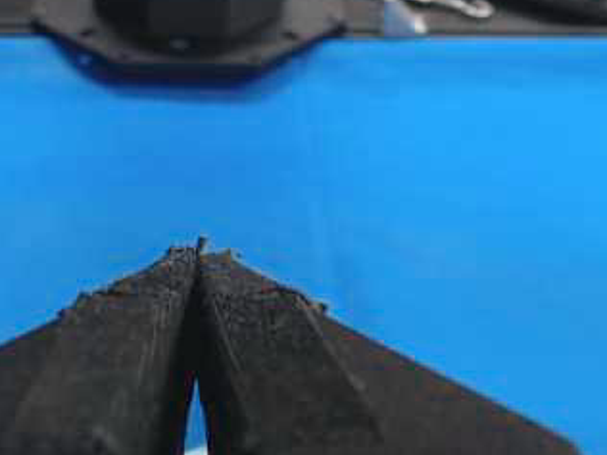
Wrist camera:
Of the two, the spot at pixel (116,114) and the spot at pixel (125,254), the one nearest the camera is the spot at pixel (125,254).
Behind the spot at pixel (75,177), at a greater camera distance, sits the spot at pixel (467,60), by 5.1 in.
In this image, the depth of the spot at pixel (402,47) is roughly 30.8 in.
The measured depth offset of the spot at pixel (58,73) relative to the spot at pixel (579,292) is 5.6 in.
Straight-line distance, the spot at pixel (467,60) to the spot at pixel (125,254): 11.3 in.
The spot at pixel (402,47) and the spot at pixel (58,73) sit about 8.5 in from each other.
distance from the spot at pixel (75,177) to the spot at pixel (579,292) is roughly 10.3 in
